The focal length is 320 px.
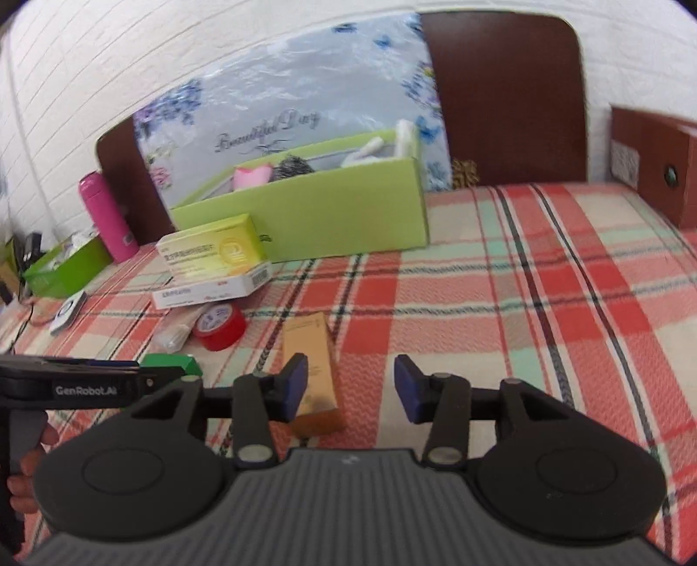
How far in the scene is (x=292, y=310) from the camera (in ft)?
0.906

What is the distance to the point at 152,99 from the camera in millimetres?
428

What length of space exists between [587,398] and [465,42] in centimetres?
39.6

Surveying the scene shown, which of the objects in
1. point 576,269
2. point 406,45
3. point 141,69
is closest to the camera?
point 576,269

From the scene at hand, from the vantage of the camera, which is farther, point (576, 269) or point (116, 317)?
point (116, 317)

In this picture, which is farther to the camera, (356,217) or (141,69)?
(141,69)

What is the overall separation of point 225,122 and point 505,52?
1.315 ft

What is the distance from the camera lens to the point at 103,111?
0.447m

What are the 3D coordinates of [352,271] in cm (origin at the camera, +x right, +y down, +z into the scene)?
(0.3, -1.0, 30.3)

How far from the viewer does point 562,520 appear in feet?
0.106

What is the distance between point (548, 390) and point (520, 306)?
0.077 metres

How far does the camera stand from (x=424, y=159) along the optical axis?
402 millimetres

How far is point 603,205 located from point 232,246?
1.376 feet

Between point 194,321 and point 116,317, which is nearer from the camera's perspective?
point 194,321

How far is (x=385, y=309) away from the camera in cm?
25.2

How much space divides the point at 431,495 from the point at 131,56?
68.6cm

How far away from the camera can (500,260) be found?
0.265 meters

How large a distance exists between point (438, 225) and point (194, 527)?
33.4 centimetres

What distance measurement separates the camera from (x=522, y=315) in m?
0.211

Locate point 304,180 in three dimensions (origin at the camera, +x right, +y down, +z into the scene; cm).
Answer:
(-4.0, -9.1, 28.0)

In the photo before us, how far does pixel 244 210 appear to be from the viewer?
0.313 meters

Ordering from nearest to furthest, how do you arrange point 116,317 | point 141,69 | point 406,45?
point 406,45 → point 116,317 → point 141,69

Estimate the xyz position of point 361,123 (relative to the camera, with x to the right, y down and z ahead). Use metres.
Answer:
(0.016, -0.207, 0.390)
